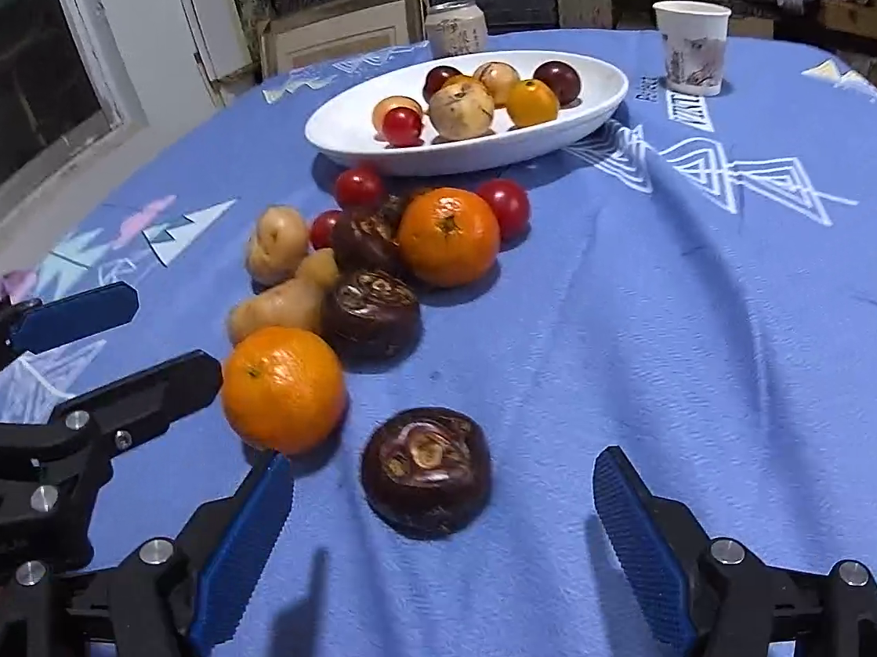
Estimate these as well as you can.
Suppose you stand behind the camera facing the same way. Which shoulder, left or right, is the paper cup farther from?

left

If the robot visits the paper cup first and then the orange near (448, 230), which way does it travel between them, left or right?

left

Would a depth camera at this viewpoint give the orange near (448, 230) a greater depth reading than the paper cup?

no

